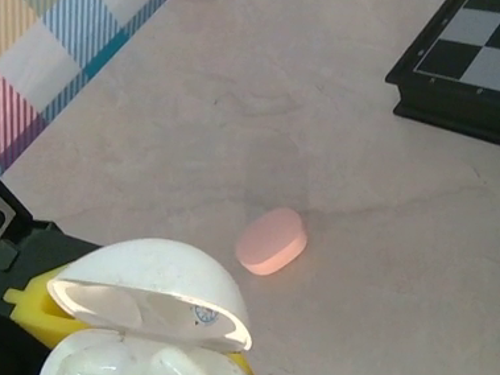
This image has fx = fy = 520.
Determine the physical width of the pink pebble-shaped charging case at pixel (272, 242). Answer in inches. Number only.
2.2

